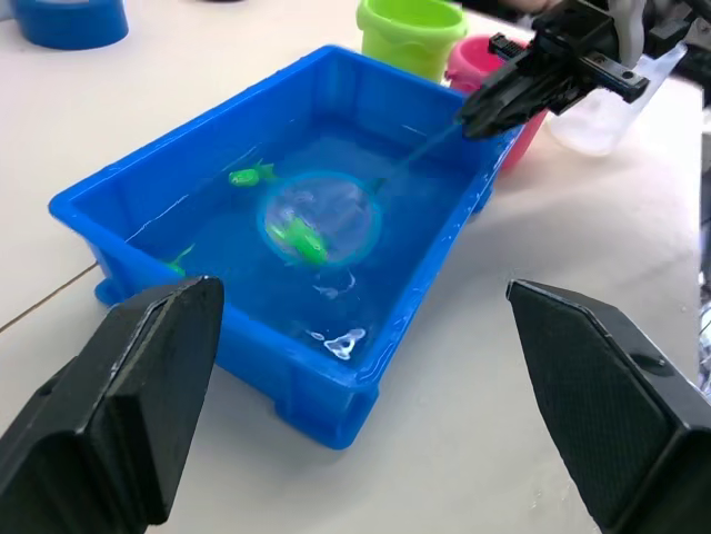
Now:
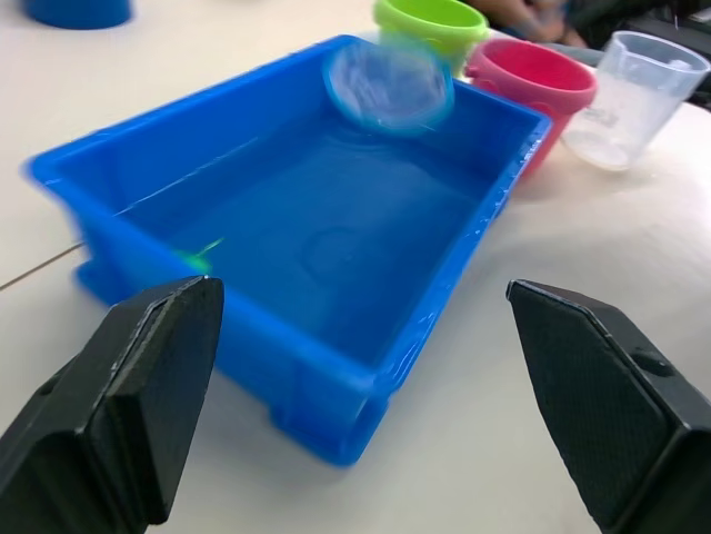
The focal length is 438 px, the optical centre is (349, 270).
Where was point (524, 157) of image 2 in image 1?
[498, 156]
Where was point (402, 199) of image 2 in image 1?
[389, 200]
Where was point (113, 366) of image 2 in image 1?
on the gripper
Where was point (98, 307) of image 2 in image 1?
hidden
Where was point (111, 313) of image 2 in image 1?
on the gripper
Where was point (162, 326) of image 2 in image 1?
on the gripper
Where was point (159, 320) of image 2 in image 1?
on the gripper
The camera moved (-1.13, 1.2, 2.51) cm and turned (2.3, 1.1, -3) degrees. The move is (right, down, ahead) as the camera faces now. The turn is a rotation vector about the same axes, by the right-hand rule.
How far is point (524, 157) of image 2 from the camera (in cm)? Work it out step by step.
Match in image 1: (498, 156)
Lens distortion: small
Without the rotation = (498, 156) rotated by (-2.3, -1.1, 3) degrees = (493, 183)
Shift in x = 493 − 524 = -31 px
Pixels from centre = 493 − 349 = 144 px
Depth = (focal length × move right − pixels from centre × move ahead) / shift = (438 × (-1.13) − 144 × 2.51) / (-31) = (-494.94 − 361.44) / (-31) = -856.38 / (-31) = 27.6 cm
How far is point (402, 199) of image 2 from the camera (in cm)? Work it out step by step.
Match in image 1: (389, 200)
Lens distortion: small
Without the rotation = (389, 200) rotated by (-2.3, -1.1, 3) degrees = (383, 220)
Shift in y = 220 − 199 = 21 px
Pixels from centre = 220 − 270 = -50 px
Depth = (focal length × move down − pixels from centre × move ahead) / shift = (438 × 1.2 − (-50) × 2.51) / 21 = (525.6 − (-125.5)) / 21 = 651.1 / 21 = 31.0 cm
